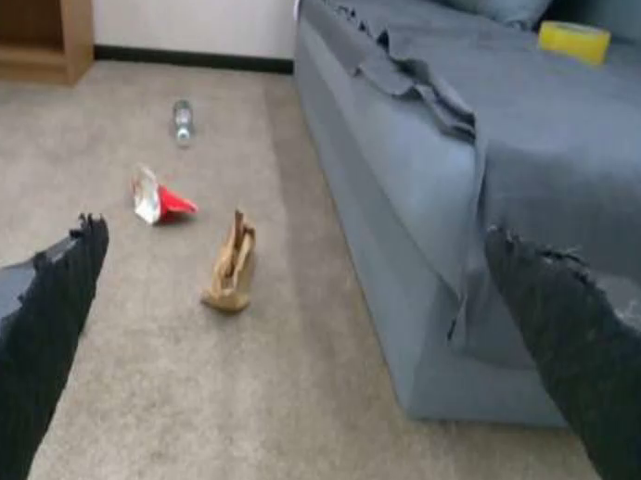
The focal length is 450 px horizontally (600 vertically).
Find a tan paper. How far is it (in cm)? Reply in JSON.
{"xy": [226, 294], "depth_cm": 75.6}
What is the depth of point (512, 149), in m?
0.448
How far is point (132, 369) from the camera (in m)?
0.656
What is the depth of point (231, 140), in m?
1.326
